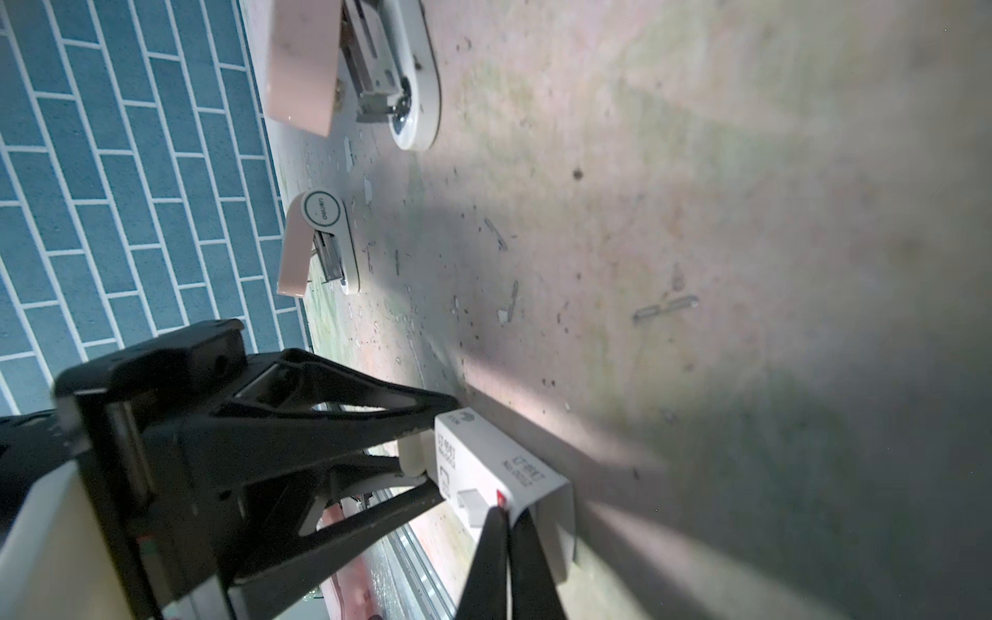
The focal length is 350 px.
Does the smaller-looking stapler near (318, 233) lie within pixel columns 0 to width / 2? Yes
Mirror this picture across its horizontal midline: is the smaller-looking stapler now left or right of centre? Left
